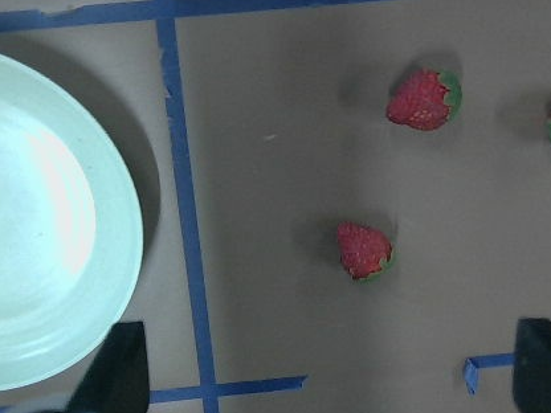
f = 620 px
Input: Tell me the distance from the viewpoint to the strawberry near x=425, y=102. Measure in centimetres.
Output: 31.2 centimetres
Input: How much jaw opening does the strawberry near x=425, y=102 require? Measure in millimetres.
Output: 33 millimetres
